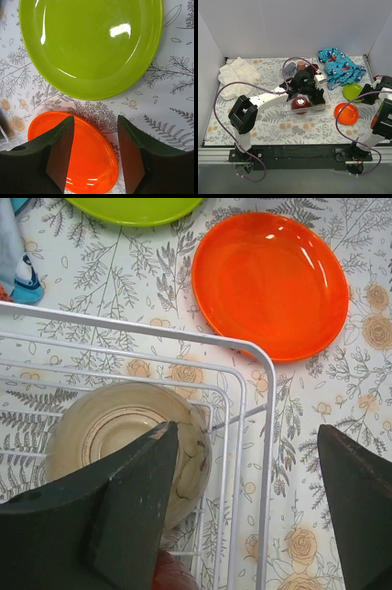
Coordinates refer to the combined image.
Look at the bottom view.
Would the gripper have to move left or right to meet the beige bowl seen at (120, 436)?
Confirmed: left.

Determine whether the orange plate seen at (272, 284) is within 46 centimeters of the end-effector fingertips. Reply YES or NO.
YES.

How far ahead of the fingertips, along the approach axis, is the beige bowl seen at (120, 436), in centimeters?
Something like 2.9 centimeters.

